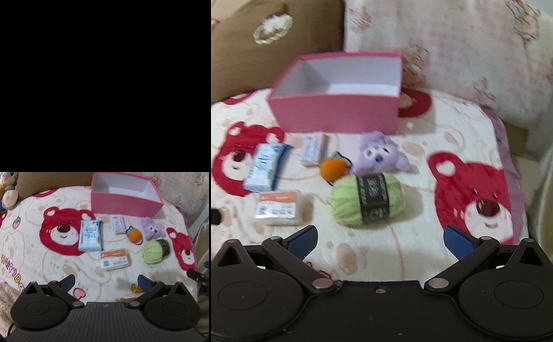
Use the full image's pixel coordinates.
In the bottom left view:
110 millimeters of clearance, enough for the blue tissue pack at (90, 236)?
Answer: Yes.
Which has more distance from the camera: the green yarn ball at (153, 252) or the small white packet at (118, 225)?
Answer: The small white packet, I'd say.
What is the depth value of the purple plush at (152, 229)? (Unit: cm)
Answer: Close to 34.3 centimeters.
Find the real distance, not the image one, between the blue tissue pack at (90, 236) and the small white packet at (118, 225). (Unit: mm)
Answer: I'd say 115 millimeters.
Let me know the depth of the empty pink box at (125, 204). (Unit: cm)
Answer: The depth is 32.6 centimeters.
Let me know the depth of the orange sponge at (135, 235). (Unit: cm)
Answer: Approximately 33.2 centimeters.
